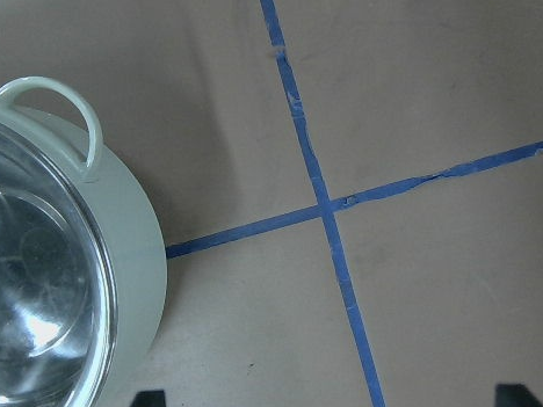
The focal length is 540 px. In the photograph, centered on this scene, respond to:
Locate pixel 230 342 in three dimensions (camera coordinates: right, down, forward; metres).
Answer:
(-0.034, 0.114, 0.442)

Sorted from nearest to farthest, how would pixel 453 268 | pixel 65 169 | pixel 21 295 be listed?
pixel 65 169, pixel 21 295, pixel 453 268

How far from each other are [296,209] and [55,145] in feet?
0.62

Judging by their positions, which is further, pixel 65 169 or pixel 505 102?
pixel 505 102

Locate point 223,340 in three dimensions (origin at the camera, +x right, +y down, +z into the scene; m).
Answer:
(-0.039, 0.112, 0.442)

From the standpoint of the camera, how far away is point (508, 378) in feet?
1.42

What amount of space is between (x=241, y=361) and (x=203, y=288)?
68mm

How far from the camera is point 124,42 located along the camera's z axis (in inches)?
16.75

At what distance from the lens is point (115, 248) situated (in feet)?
1.05

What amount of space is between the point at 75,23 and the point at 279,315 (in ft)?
0.93

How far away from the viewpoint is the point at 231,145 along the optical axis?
428 mm

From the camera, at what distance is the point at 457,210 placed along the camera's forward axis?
42.3 centimetres

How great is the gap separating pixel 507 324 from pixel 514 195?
0.345 ft

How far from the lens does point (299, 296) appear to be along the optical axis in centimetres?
43.6

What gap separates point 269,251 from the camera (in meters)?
0.43

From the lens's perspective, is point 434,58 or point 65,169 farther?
point 434,58

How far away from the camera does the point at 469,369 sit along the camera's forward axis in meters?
0.43

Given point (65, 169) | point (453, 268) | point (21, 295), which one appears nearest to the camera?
point (65, 169)

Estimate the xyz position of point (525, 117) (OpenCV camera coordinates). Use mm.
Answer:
(200, -68, 415)

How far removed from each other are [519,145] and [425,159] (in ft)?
0.24

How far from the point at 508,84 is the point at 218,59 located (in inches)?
8.99

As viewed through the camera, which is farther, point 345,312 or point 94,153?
point 345,312

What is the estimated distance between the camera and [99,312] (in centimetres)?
31.5
